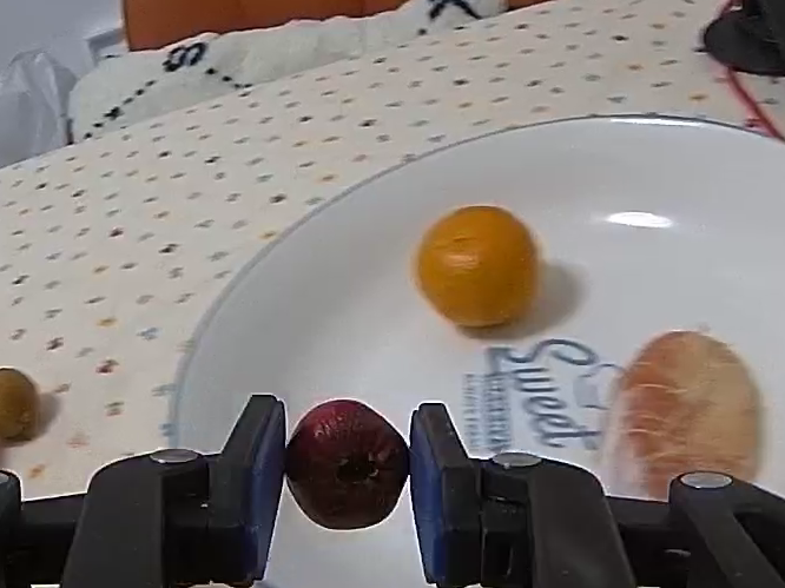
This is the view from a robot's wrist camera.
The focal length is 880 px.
In image coordinates where x increases rightward, what sign, negative or positive, does the horizontal displacement from the small orange at (475,268) to the brown round fruit at (4,396) have? Answer: negative
If y increases upward from the bottom of the image, is the y of the brown round fruit at (4,396) minus the y of the small orange at (475,268) negative or positive? Answer: negative
If the photo is flipped horizontally, on which side of the brown round fruit at (4,396) would the small orange at (475,268) appear: left or right? Answer: left
For the slowest grab of the white plate at (737,236), should the gripper parked at the left or right edge of the picture be used? Answer: left
Using screen coordinates where y increases downward, is the dy needed to move a cursor from the brown round fruit at (4,396) to the small orange at (475,268) positive or negative? Answer: negative
